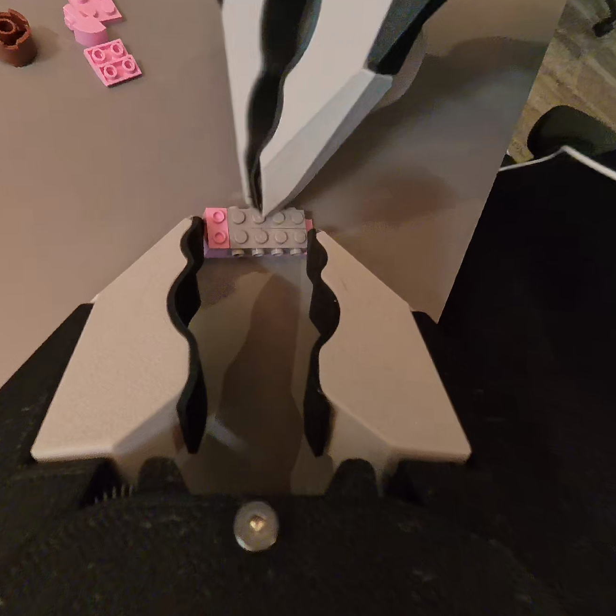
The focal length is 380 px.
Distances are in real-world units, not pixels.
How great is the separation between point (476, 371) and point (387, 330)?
0.100m

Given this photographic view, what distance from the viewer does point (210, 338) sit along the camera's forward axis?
5.59 inches

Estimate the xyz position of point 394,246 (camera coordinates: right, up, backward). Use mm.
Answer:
(40, 31, -185)

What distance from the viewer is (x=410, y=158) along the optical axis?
198 mm

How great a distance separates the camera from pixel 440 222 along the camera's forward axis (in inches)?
7.81

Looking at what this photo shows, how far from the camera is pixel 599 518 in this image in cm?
13.6

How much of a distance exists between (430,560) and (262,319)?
0.107 metres

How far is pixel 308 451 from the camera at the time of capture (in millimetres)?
152

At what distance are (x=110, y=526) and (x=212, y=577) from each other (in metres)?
0.015

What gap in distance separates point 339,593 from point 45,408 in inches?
2.20

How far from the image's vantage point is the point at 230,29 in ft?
0.358

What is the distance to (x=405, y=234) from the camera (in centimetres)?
18.8

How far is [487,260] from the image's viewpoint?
203 millimetres

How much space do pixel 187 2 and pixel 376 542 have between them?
0.695ft

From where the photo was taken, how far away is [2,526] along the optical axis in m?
0.052

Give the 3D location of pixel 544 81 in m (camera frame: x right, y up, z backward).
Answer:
(0.938, 0.918, -1.550)

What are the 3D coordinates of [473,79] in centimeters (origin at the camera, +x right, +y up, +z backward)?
(9.9, 13.9, -22.8)
